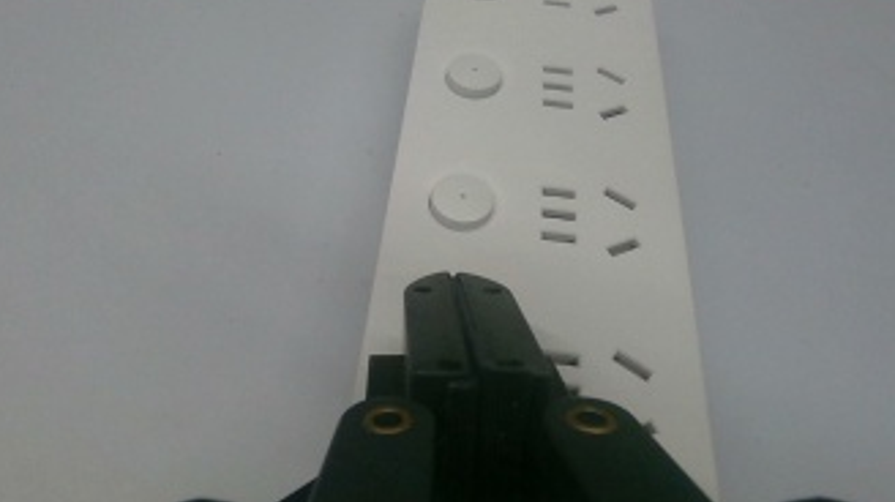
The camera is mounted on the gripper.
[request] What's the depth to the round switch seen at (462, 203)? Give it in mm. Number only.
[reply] 127
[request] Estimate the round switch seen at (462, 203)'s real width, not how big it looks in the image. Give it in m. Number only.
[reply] 0.013
